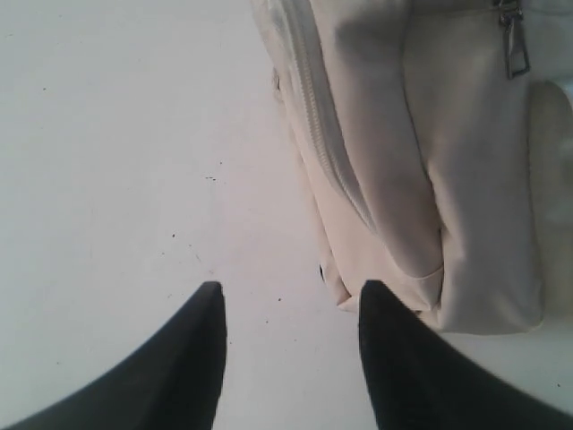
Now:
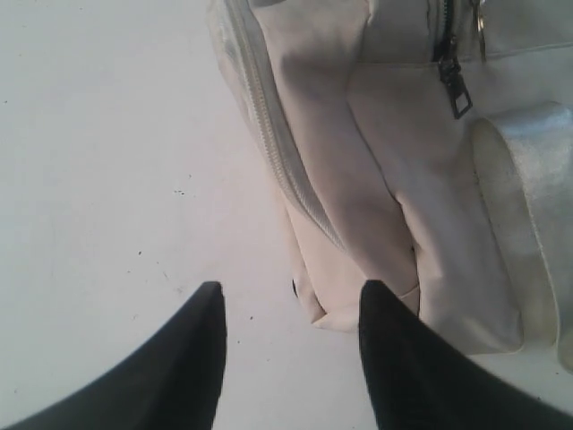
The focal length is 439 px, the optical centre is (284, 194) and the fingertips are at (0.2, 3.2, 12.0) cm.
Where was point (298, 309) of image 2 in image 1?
[325, 292]
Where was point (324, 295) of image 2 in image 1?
[349, 278]
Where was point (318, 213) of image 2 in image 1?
[353, 191]
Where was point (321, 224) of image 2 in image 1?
[356, 202]
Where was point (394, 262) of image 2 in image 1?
[421, 242]
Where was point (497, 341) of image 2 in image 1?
[518, 316]
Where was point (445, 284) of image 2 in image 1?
[468, 265]
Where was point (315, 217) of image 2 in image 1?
[350, 194]
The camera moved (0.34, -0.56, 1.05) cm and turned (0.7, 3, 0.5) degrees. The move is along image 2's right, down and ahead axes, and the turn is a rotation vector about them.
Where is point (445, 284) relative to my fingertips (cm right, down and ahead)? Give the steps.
Match in image 1: (468, 265)
Lens distortion: small
With the camera's turn undone = (468, 265) rotated by (-0.7, -3, -0.5) degrees = (442, 268)
Disparity in y = 268 - 284 = -16 px
Pixels from centre = 268 - 194 = 74 px
Depth = (focal length * move down - pixels from centre * move ahead) / disparity = (439 * (-0.56) - 74 * 1.05) / (-16) = (-245.84 - 77.7) / (-16) = -323.54 / (-16) = 20.2 cm
Right of the camera = (x - centre x) * depth / focal length = (445 - 284) * 20.2 / 439 = 7.4 cm
Down from the camera = (y - centre y) * depth / focal length = (284 - 194) * 20.2 / 439 = 4.1 cm
From the fingertips = (right, down, depth) - fingertips = (7.4, 4.1, 20.2) - (0.2, 3.2, 12.0) = (7.2, 0.9, 8.2) cm
Would closing now pinch that exact spot? no
